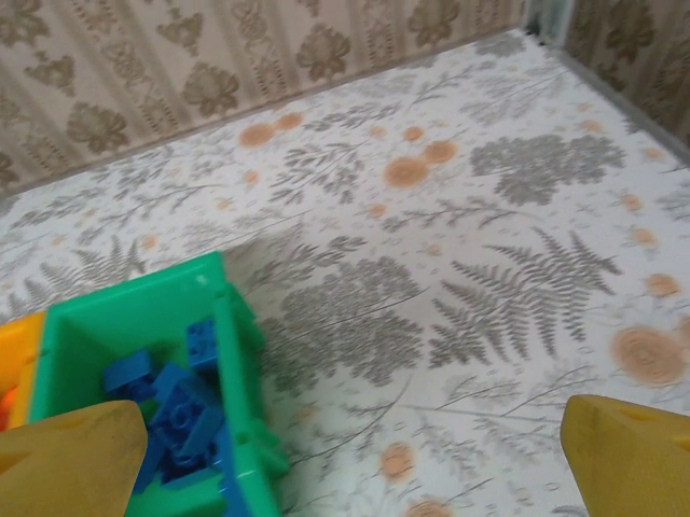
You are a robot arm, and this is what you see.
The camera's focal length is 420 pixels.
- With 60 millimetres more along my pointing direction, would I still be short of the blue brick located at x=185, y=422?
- Yes.
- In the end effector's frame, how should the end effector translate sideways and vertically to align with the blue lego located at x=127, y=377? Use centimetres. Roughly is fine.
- 15 centimetres left, 12 centimetres down.
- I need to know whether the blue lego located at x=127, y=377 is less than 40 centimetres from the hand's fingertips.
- Yes.
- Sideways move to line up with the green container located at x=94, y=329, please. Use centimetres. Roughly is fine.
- 17 centimetres left.
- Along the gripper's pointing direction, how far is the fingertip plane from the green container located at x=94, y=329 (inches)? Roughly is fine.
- Around 7 inches.
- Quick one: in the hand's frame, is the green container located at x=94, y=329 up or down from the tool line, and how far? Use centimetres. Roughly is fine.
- 9 centimetres down.
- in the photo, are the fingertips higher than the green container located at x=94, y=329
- No.
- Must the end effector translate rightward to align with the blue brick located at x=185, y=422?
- No.
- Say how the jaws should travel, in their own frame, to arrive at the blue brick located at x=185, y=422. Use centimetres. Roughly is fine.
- 9 centimetres left, 12 centimetres down, 11 centimetres forward.
